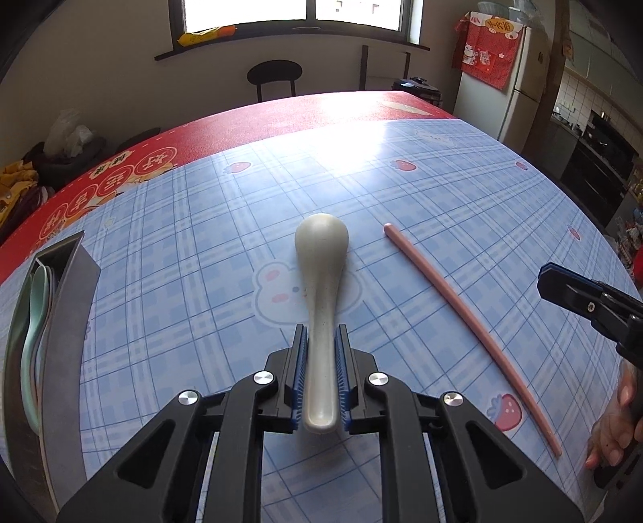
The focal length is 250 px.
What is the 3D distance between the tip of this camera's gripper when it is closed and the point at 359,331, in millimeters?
23

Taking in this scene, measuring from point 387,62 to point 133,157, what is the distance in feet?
4.75

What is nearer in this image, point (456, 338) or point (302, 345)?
point (302, 345)

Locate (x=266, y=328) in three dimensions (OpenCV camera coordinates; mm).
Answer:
(-30, 34, 134)

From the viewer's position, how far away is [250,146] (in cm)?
27.4

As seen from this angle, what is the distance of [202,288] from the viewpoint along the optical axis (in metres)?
0.15

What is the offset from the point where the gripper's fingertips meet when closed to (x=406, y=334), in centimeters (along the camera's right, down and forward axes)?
(5.0, 0.4, 0.1)

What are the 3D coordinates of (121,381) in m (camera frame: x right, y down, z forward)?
(-0.124, 0.071, 0.105)

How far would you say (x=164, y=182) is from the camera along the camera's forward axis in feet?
0.76

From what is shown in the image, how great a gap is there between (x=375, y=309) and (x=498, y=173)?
0.29 m

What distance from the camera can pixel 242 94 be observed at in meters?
0.90

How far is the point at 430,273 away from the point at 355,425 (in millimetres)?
116

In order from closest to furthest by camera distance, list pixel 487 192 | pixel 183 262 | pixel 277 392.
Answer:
1. pixel 277 392
2. pixel 183 262
3. pixel 487 192

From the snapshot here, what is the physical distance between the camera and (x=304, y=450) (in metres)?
0.09

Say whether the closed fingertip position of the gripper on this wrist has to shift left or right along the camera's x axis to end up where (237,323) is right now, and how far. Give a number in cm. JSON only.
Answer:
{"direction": "left", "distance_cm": 4.7}

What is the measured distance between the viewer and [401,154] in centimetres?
26.4

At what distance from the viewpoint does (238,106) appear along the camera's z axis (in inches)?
36.63

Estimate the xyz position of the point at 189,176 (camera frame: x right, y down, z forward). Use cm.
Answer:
(-14.6, -10.2, 23.6)

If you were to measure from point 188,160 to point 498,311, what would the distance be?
36.0 centimetres

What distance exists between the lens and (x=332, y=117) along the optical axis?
34.2 cm

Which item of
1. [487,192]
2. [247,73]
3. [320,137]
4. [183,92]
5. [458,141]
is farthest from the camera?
[247,73]

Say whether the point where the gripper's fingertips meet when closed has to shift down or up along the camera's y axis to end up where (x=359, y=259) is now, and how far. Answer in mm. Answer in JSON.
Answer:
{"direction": "up", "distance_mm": 40}

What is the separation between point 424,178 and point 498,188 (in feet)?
0.36

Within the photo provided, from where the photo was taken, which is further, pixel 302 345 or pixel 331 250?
pixel 331 250

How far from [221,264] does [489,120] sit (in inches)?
70.80

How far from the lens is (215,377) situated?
4.54 inches
